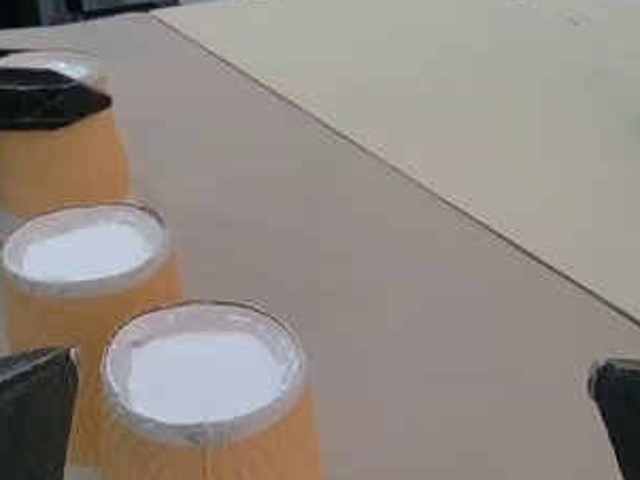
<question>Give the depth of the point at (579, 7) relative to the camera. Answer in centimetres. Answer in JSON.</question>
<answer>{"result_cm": 82.1}</answer>
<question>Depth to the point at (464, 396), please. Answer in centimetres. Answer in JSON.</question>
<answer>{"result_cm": 33.0}</answer>
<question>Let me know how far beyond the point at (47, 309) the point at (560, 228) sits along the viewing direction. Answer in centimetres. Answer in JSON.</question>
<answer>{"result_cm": 20.1}</answer>
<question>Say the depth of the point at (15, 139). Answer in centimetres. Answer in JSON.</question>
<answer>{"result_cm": 39.7}</answer>
